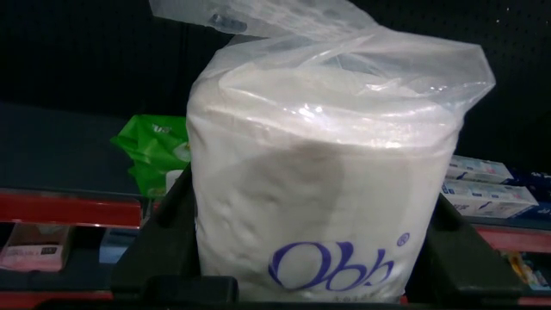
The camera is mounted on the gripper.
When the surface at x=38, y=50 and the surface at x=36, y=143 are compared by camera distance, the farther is the surface at x=38, y=50.
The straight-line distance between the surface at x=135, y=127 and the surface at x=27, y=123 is twenty centimetres.
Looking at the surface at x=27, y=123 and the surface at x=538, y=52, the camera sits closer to the surface at x=27, y=123.
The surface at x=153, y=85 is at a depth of fifty-three centimetres.
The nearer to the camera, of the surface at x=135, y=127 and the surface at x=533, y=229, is the surface at x=135, y=127.
